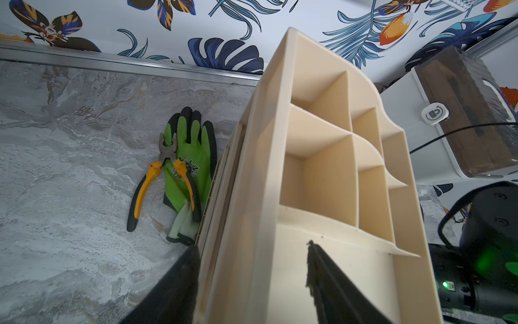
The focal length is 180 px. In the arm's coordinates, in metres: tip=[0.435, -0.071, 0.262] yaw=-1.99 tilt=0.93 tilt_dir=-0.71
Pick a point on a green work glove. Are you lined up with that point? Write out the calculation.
Green work glove: at (193, 172)
Spot straight below the gripper: (255, 255)
Error right in the image ≈ -0.030 m
Error up in the image ≈ 0.112 m
Image right, in the arm's axes = (cos(yaw), sin(yaw)) = (cos(-1.99), sin(-1.99)) = (-0.407, -0.913)
Image up, in the arm's axes = (-sin(yaw), cos(yaw)) = (0.913, -0.407)
Move = error right × image right + error up × image up = -0.030 × (-0.407, -0.913) + 0.112 × (0.913, -0.407) = (0.114, -0.018) m
New position = tip + move = (0.435, -0.071) + (0.114, -0.018) = (0.549, -0.089) m
Length of the move = √(0.114² + (-0.018)²) = 0.115 m
Lined up (within 0.02 m)? 0.115 ≥ 0.02, so no
